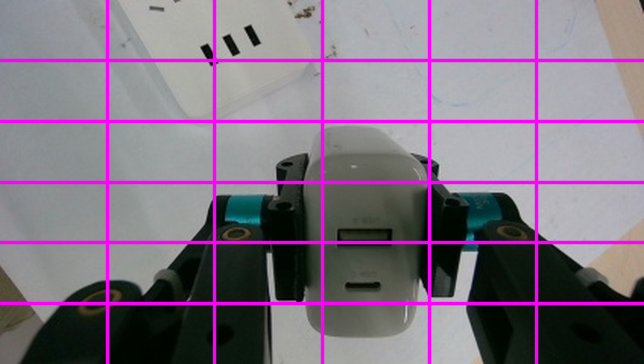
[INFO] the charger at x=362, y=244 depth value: 9.0 centimetres
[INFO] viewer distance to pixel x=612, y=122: 31.1 centimetres
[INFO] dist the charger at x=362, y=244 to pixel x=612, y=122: 35.4 centimetres
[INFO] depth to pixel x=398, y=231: 8.9 centimetres
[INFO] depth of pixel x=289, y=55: 20.1 centimetres
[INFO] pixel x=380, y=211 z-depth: 8.8 centimetres
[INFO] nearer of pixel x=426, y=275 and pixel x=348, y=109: pixel x=426, y=275
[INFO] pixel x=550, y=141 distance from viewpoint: 29.2 centimetres
